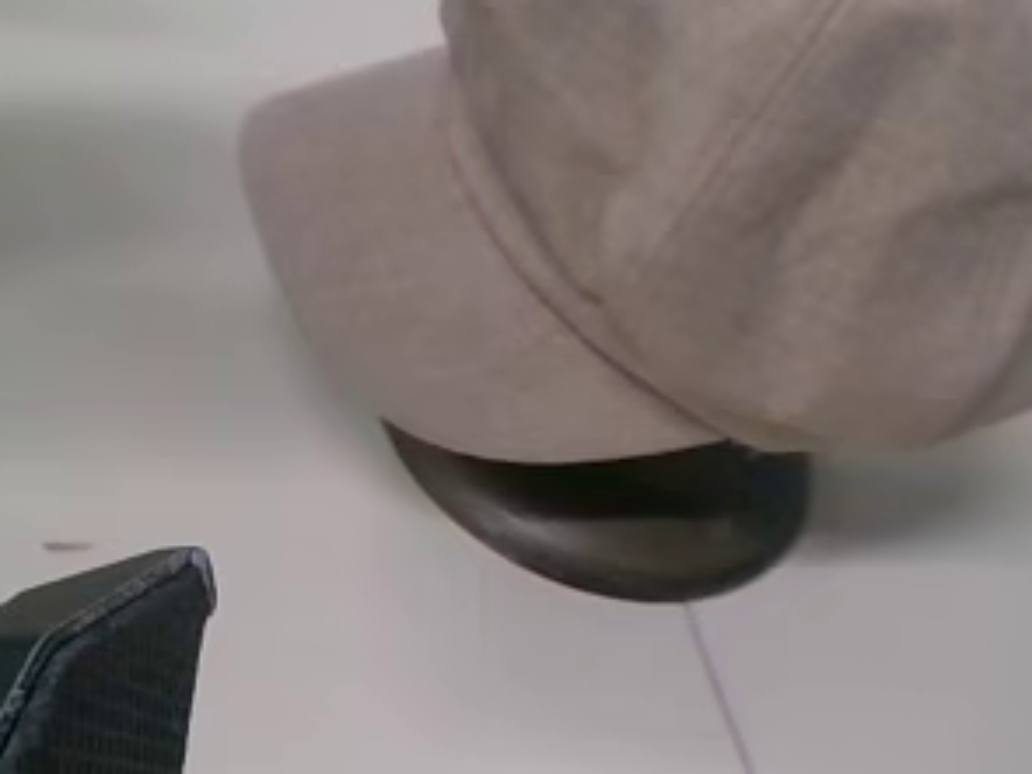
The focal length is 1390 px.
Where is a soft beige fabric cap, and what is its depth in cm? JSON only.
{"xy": [792, 145], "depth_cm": 28.5}
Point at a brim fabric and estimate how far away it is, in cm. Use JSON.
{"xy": [411, 302], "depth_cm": 35.0}
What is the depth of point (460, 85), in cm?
33.5
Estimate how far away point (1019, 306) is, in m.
0.308
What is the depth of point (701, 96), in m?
0.284
